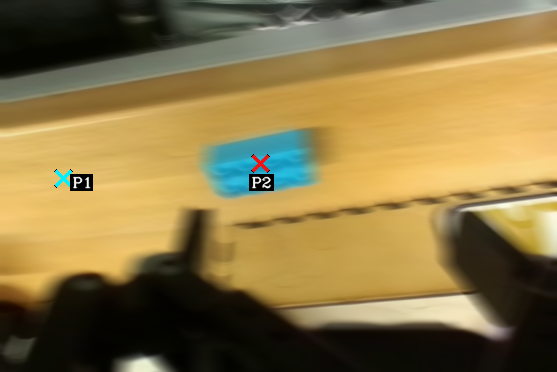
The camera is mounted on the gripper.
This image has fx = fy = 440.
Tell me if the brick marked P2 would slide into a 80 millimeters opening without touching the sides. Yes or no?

yes

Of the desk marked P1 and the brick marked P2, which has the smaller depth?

Between the desk marked P1 and the brick marked P2, the one closer to the camera is the brick.

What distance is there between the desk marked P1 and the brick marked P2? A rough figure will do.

distance from the desk marked P1 to the brick marked P2 is roughly 159 millimeters

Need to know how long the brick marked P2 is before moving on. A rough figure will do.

The object referred to as the brick marked P2 is roughly 66 millimeters long.

